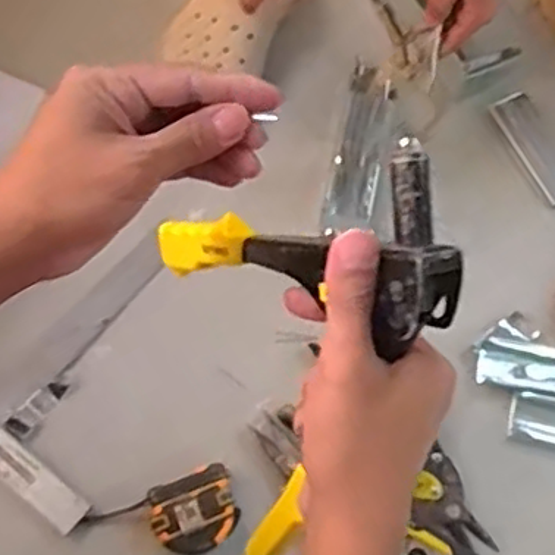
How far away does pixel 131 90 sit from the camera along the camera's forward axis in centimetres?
38.5

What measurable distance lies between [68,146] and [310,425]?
16.5 centimetres

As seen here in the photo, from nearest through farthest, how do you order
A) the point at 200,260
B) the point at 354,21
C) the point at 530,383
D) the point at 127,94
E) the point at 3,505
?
the point at 127,94 < the point at 200,260 < the point at 3,505 < the point at 530,383 < the point at 354,21

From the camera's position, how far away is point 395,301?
35.9 centimetres

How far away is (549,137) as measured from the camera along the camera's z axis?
0.944 metres

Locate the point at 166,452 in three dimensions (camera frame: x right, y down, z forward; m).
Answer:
(-0.105, 0.166, 0.791)

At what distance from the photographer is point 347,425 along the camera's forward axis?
357 mm

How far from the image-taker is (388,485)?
0.355 m

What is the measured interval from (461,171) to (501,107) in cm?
9.2

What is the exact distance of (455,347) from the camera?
2.811ft

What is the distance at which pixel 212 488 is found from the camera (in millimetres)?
761

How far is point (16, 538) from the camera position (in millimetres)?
748

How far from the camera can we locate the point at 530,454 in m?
0.831

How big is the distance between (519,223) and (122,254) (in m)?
0.434

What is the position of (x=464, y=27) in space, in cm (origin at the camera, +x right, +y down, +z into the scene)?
(18.4, -24.6, 80.0)

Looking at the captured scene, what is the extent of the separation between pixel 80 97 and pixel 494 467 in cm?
61.5

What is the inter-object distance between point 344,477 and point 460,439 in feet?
1.673

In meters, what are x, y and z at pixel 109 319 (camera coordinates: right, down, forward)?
(-0.168, 0.042, 0.832)

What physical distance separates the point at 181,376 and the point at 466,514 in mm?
305

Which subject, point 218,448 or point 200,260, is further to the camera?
point 218,448

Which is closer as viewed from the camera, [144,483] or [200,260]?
[200,260]

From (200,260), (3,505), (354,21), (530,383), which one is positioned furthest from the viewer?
(354,21)
